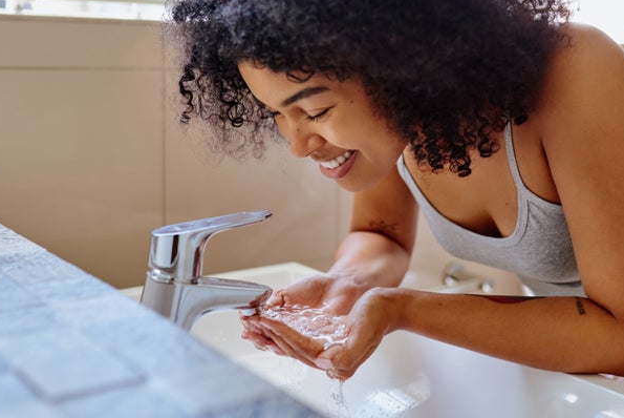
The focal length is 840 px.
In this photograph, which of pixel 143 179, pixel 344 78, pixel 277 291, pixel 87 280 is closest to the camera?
pixel 87 280

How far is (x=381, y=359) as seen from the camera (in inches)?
41.7

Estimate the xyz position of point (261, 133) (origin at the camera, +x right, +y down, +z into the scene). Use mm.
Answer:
(-69, -103, 1156)

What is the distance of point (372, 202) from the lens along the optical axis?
129 centimetres

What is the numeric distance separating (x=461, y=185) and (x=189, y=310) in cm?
51

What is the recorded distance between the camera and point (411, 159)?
117 cm

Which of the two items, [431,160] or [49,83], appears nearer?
[431,160]

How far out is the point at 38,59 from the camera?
3.81 feet

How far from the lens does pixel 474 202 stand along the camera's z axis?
1117 millimetres

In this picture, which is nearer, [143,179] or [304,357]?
[304,357]

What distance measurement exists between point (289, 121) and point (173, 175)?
17.3 inches

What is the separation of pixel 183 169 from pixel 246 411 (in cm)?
93

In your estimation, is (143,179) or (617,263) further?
(143,179)

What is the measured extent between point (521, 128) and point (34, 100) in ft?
2.17

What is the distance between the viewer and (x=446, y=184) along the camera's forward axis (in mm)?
1151

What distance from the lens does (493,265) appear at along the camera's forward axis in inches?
46.6

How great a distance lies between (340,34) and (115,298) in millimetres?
366

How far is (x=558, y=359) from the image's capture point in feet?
2.90

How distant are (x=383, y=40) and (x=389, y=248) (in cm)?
49

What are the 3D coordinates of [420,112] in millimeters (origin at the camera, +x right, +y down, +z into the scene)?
(119, -106, 925)

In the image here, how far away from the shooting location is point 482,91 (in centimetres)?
90

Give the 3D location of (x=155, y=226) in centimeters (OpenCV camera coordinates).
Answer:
(-24, 3, 131)

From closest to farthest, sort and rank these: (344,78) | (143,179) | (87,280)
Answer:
(87,280) < (344,78) < (143,179)
